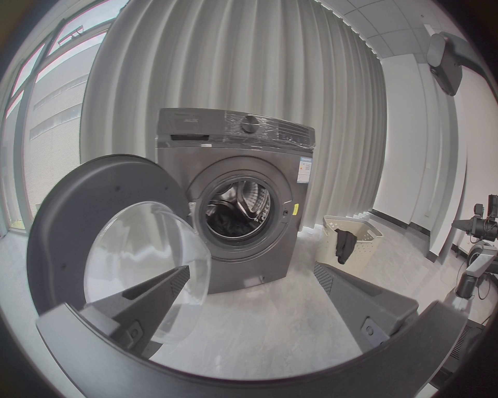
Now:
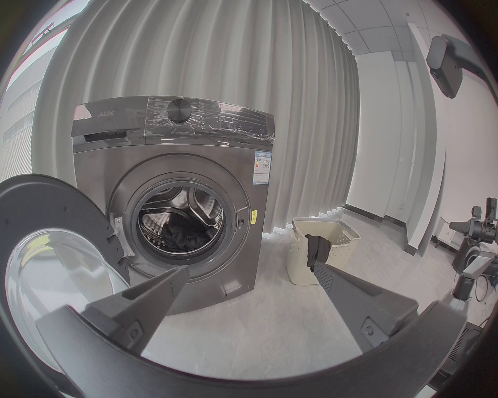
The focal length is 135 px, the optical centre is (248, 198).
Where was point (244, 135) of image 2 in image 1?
[294, 144]
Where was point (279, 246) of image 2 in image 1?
[308, 243]
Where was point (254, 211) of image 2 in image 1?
[296, 204]
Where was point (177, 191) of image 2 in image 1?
[228, 186]
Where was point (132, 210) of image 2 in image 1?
[205, 197]
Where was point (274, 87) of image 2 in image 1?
[308, 96]
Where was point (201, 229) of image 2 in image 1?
[244, 220]
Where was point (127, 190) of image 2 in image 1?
[203, 181]
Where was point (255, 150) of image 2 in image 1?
[300, 156]
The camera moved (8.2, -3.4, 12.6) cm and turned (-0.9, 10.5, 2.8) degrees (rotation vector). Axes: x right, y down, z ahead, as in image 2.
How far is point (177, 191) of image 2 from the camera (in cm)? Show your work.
Same point in image 1: (228, 186)
Lens distortion: too large to triangulate
Depth by eye ~ 58.0 cm
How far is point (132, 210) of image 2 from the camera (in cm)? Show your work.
Same point in image 1: (205, 197)
Lens distortion: too large to triangulate
Depth by eye ~ 28.9 cm
